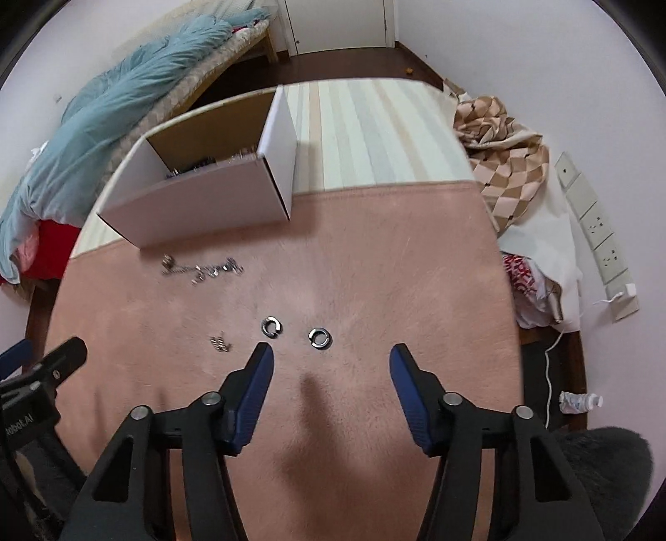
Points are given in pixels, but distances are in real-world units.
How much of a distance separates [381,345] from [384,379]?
22 mm

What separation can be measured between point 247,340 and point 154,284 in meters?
0.12

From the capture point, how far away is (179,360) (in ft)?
0.55

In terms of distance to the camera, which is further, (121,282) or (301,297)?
(121,282)

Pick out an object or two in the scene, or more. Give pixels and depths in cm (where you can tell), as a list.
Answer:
- striped cloth [366,133]: 24.6 cm
- silver chain [202,268]
- white box [200,208]: 17.9 cm
- pink cloth [374,270]: 17.9 cm

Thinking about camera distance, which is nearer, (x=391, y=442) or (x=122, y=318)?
(x=391, y=442)

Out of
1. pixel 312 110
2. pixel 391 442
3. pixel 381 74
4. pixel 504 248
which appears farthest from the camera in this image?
pixel 381 74

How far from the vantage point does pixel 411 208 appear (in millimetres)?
197

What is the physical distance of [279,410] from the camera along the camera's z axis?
14.7 cm

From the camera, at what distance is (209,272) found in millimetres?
195

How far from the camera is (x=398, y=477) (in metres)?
0.12

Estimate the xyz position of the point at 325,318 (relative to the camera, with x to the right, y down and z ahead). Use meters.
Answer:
(-0.004, 0.024, 0.169)

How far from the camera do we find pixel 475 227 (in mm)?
183

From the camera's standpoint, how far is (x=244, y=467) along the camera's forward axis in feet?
0.43

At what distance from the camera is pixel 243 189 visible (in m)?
0.17

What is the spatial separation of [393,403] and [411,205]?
0.496 ft

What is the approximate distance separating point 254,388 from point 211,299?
120mm

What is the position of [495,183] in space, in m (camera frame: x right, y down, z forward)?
(0.410, -0.248, 0.513)
